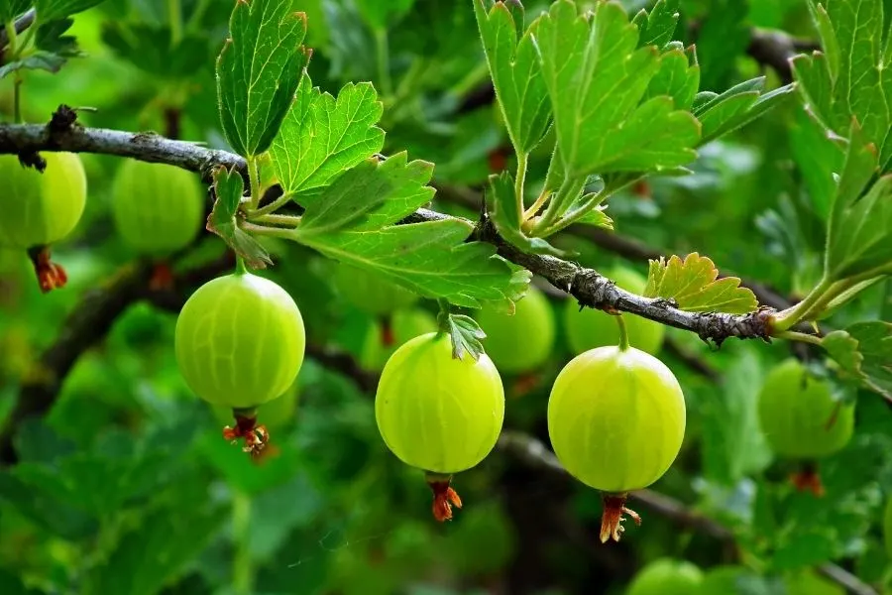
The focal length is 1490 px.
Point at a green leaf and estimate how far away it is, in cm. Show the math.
Position in the image: (429, 260)
Opposite edges: (298, 236), (526, 282)
Apparent size = sqrt((526 - 298)^2 + (282 - 236)^2) = 233 px
Real size: about 3.4 cm
Depth = focal length * real size / apparent size = 1490 * 3.4 / 233 = 21.7 cm
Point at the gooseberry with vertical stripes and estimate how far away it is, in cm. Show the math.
Position in the image: (240, 341)
Opposite edges: (228, 407), (252, 274)
Apparent size = sqrt((252 - 228)^2 + (407 - 274)^2) = 135 px
Real size: about 2.0 cm
Depth = focal length * real size / apparent size = 1490 * 2.0 / 135 = 22.1 cm
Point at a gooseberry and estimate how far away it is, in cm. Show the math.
Position in the image: (615, 424)
Opposite edges: (615, 347), (615, 539)
Apparent size = 539 - 347 = 192 px
Real size: about 2.8 cm
Depth = focal length * real size / apparent size = 1490 * 2.8 / 192 = 21.7 cm
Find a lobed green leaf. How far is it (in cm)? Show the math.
Position in the image: (325, 136)
Opposite edges: (278, 179), (374, 90)
Apparent size = sqrt((374 - 278)^2 + (179 - 90)^2) = 131 px
Real size: about 2.0 cm
Depth = focal length * real size / apparent size = 1490 * 2.0 / 131 = 22.7 cm
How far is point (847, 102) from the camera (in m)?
0.219
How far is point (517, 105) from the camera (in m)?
0.218
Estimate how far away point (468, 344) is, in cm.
22.4
